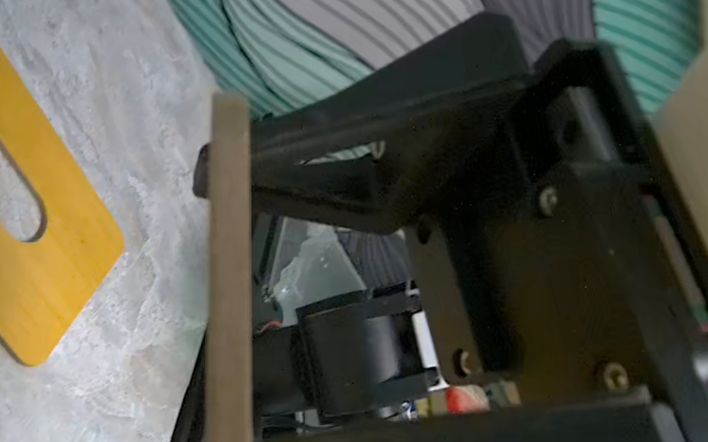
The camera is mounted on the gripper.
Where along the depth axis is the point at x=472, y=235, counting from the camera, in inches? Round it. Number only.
7
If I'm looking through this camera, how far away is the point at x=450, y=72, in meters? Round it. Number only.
0.17
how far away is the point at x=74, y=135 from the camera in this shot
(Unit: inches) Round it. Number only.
15
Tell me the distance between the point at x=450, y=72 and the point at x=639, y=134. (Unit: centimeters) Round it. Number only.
5
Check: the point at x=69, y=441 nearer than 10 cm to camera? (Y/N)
N.
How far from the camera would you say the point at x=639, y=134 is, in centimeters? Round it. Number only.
17
